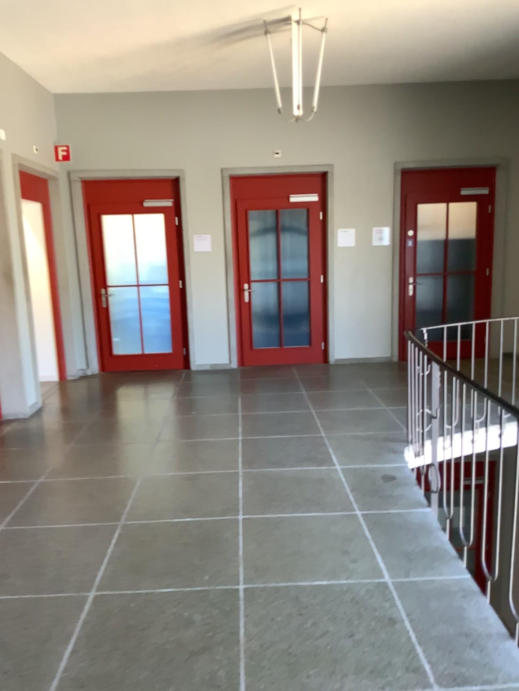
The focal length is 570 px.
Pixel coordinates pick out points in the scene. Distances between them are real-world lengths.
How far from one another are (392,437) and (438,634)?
227 centimetres

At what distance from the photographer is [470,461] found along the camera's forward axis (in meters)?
2.69

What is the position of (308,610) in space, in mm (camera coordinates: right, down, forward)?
(214, 1169, 2439)

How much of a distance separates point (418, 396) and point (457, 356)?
1.28 m

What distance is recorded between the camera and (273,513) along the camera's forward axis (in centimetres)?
334

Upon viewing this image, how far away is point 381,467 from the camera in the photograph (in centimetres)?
392

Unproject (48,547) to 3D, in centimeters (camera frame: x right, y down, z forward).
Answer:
(-111, 111, 301)

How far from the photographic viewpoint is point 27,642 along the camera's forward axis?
7.47 feet

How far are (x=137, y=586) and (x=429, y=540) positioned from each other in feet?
4.91

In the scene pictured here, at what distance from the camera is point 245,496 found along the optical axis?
3.57 m

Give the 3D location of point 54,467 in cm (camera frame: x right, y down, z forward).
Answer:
(-147, 93, 410)

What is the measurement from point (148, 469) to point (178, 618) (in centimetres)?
168

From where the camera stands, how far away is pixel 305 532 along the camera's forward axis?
3.11 m

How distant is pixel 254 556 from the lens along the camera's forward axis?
288 centimetres

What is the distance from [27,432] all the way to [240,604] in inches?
122

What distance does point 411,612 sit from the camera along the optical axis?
7.90 feet

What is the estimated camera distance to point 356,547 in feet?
9.59
